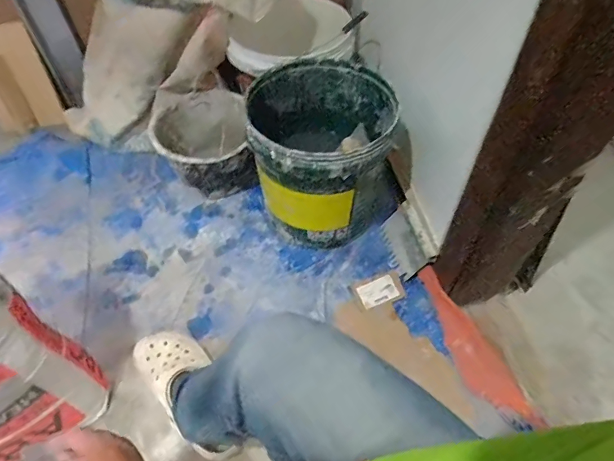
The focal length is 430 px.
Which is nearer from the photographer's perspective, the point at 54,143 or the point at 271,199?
the point at 271,199

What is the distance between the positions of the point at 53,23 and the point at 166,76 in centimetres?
40.1

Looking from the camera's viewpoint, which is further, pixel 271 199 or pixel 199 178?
pixel 199 178

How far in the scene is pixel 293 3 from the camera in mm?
1196

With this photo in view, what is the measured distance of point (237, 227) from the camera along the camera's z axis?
1.03 meters

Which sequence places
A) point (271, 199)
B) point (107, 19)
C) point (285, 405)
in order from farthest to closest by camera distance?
1. point (107, 19)
2. point (271, 199)
3. point (285, 405)

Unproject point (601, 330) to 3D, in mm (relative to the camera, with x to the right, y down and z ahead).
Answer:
(652, 222, 956)

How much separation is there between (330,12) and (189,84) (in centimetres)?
44.3

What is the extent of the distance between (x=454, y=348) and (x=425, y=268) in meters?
0.17

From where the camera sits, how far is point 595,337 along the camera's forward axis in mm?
959

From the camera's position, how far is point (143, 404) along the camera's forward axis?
80.0 centimetres

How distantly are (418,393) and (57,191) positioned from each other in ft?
3.63

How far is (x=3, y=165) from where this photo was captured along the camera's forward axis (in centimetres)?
121.4

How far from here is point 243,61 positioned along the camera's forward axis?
39.05 inches

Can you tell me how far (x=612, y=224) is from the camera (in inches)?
64.12

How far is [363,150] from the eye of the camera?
77.4 centimetres

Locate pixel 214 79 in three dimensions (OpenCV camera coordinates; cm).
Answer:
(-23.3, -38.3, 109.2)

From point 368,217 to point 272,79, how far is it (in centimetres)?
36.2

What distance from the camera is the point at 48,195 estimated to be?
1.15 meters

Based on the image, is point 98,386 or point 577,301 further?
point 577,301

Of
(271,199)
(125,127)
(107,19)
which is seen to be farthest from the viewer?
(125,127)

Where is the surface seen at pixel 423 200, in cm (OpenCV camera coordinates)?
(26.2, -6.7, 97.0)

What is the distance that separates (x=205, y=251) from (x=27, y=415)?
18.39 inches
